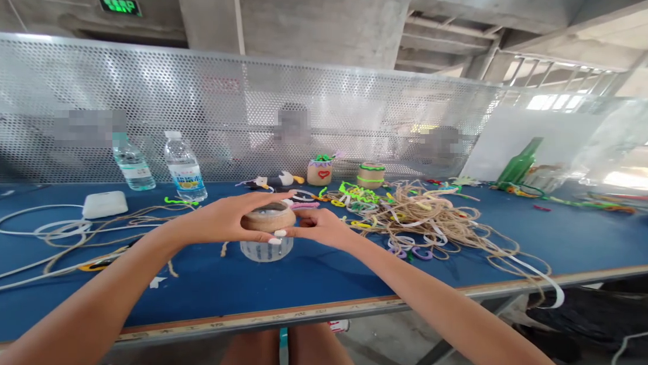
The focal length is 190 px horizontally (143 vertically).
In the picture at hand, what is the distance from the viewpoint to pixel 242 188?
63.5cm

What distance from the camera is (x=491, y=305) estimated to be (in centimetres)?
41.8

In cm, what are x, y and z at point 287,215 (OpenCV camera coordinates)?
(-5.3, 6.3, 25.9)

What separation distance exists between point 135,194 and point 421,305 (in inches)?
30.88

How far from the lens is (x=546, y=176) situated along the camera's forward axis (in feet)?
2.67

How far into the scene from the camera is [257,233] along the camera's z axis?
8.84 inches

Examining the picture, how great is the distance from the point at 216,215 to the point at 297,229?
106mm

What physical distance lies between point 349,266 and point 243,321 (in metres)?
0.17

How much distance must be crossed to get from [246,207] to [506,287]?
42.8 cm

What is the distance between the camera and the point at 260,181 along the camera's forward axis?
65.7cm

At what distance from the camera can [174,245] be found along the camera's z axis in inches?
6.99

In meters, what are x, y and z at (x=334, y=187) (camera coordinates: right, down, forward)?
(0.042, 0.029, 0.794)

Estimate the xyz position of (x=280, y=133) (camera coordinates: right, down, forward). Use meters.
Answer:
(-0.307, -0.439, 1.321)

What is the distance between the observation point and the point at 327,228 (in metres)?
0.26

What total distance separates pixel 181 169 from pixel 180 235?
36.4 cm

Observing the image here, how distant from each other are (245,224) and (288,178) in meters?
0.46

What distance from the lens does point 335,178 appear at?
84.2 cm

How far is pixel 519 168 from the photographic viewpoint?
2.596ft
